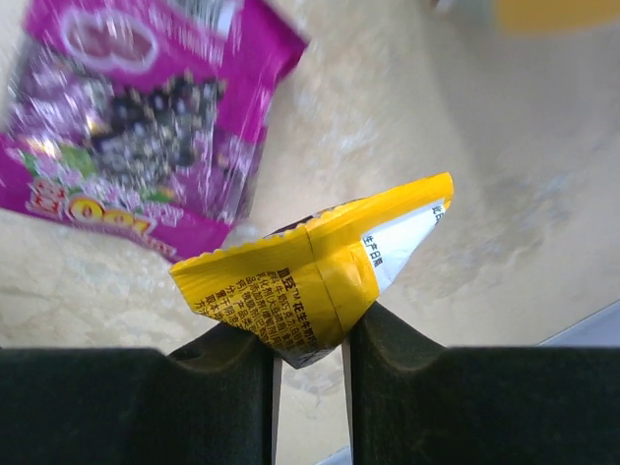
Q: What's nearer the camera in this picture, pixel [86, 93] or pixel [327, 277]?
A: Pixel [327, 277]
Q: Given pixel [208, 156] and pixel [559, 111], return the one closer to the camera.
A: Pixel [208, 156]
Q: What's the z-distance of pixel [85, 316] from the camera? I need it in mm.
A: 293 mm
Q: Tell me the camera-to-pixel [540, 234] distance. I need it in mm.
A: 335 mm
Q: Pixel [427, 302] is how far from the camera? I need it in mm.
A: 339 mm
